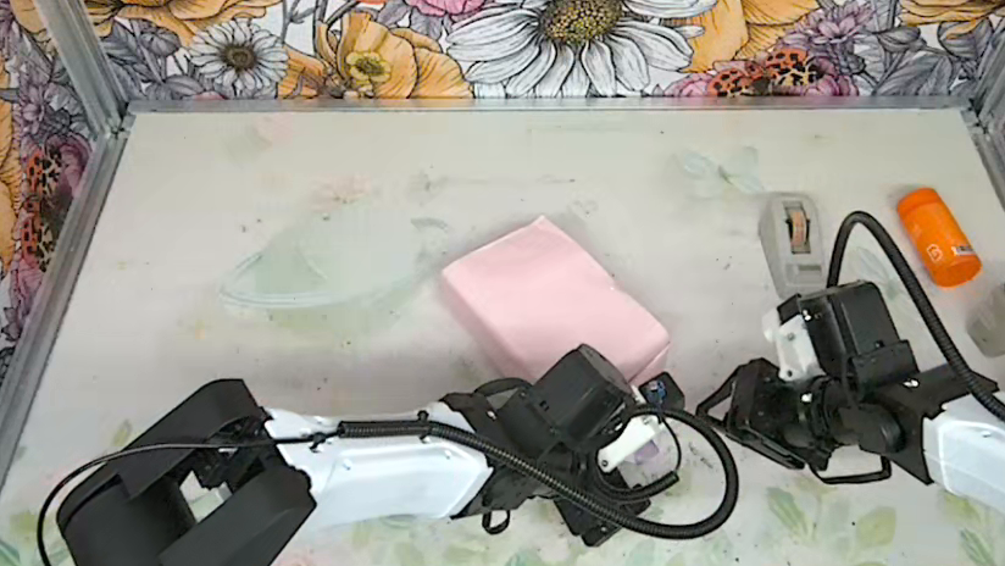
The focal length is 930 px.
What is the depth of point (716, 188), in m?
1.162
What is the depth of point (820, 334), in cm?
73.7
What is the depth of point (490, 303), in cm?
95.8
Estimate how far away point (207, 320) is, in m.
1.034
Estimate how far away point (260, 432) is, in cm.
51.1
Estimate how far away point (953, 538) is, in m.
0.869
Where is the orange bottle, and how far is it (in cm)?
(949, 257), 103.2 cm
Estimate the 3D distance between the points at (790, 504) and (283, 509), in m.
0.594
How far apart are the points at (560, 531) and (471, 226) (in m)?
0.383
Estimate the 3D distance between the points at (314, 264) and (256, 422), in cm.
56.8
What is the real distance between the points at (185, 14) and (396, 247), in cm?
41.4
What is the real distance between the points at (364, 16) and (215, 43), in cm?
20.6
